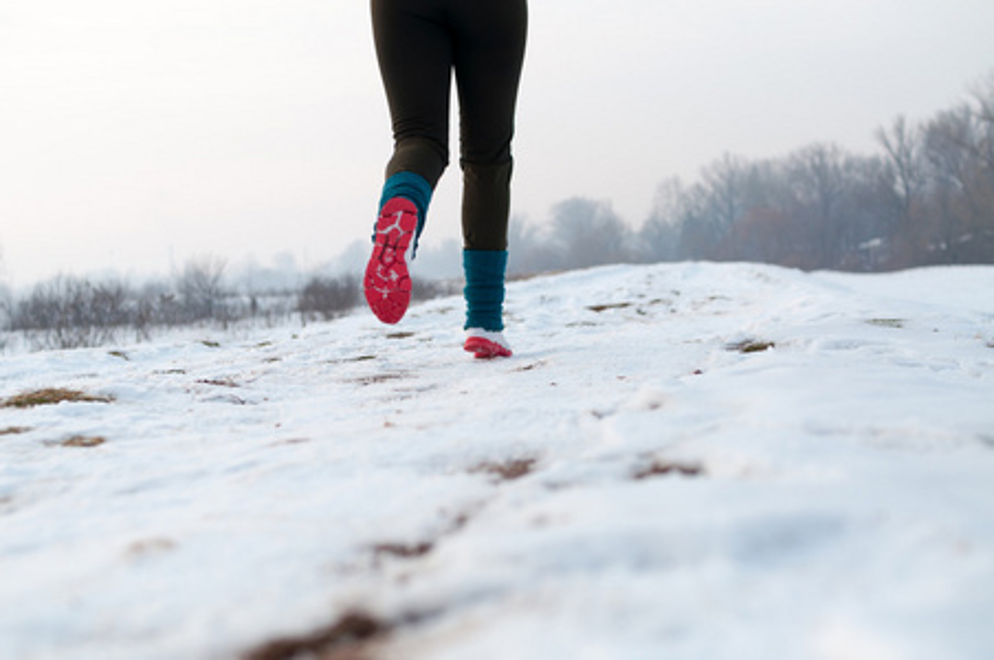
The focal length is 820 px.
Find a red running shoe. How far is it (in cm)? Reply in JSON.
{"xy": [390, 260], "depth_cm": 156.2}
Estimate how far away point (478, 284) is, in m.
1.895
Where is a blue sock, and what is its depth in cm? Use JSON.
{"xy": [484, 289], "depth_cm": 189.1}
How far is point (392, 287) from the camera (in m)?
1.574
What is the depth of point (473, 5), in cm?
172.8
